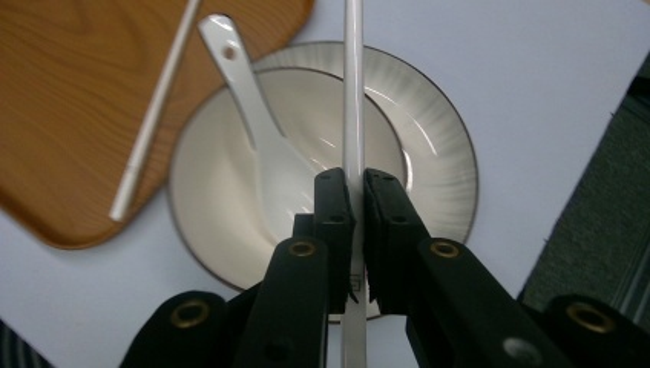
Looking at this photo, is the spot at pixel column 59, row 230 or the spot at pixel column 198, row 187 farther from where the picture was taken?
the spot at pixel column 59, row 230
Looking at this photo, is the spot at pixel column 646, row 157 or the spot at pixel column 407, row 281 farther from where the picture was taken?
the spot at pixel column 646, row 157
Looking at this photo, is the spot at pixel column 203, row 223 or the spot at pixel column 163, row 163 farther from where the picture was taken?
the spot at pixel column 163, row 163
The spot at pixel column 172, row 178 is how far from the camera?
around 156 millimetres
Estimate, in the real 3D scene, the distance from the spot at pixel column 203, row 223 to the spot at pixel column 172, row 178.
around 26 millimetres
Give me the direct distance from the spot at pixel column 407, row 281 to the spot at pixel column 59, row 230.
around 235 millimetres
